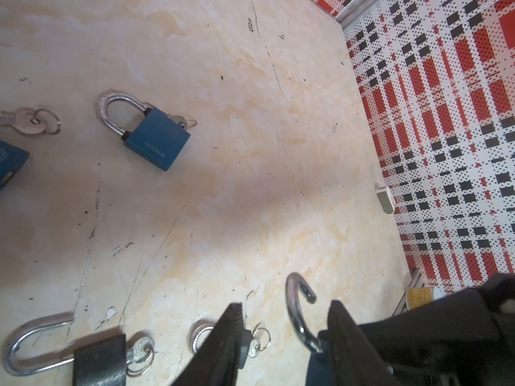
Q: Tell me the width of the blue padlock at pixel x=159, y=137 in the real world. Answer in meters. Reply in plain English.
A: My estimate is 0.044 m.
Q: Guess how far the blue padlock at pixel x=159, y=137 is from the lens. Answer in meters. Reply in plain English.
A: It's roughly 0.200 m from the lens.
